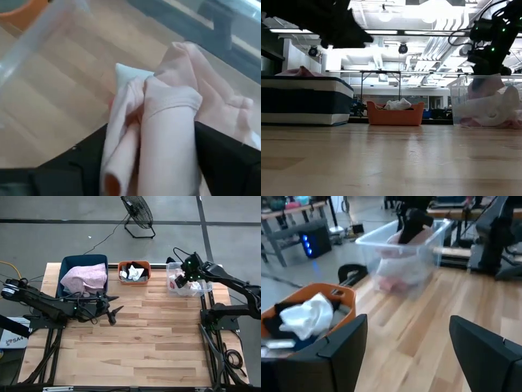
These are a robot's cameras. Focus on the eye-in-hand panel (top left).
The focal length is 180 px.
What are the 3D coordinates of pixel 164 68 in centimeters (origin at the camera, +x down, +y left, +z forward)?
(-2.1, -2.5, 12.7)

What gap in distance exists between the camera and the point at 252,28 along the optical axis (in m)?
0.244

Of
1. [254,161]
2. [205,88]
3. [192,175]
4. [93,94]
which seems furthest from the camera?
[93,94]

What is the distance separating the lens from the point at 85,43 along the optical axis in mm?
257

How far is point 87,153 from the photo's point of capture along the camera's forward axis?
67 mm

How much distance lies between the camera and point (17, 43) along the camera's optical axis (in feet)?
0.872

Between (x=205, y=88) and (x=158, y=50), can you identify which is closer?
(x=205, y=88)

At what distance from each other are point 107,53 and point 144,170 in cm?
20.1

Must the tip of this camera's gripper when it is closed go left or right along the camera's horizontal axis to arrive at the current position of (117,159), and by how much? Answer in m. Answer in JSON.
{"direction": "left", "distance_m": 0.022}

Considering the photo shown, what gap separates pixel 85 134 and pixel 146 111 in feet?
0.524

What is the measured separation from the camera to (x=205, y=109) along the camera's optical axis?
135 millimetres

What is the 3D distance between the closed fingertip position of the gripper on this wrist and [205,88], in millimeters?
57

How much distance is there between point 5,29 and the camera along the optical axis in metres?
0.272

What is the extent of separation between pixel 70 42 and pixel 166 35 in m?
0.138

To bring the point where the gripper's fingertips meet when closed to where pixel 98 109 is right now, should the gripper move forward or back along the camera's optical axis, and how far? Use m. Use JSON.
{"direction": "forward", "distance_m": 0.130}

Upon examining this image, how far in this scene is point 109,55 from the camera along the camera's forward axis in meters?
0.251

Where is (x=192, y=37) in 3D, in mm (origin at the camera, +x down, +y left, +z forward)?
(-86, -89, 246)

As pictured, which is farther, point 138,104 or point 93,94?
point 93,94

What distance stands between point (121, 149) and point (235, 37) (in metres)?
0.248

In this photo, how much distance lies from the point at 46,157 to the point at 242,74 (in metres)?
0.285

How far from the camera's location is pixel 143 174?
0.079 metres

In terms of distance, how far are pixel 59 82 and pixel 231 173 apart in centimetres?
23.6

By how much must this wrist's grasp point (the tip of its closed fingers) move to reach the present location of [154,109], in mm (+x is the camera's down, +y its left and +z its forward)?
(-13, 4, -17)

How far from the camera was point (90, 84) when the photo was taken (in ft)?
0.806

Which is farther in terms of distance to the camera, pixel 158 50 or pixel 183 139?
pixel 158 50

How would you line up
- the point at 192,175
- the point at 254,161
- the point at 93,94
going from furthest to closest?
the point at 93,94 → the point at 192,175 → the point at 254,161

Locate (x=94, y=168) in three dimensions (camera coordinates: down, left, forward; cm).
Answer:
(2.7, 1.4, 6.9)
